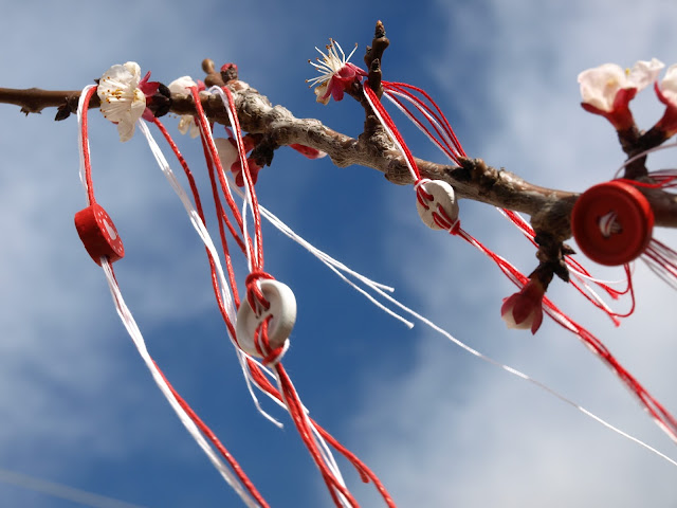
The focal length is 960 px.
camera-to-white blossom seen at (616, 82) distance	24.4 cm
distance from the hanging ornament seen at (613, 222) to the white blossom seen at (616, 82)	4.0 cm
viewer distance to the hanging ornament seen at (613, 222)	22.8 cm
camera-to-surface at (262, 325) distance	24.2 cm
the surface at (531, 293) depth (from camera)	26.0 cm
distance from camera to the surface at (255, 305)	24.9 cm
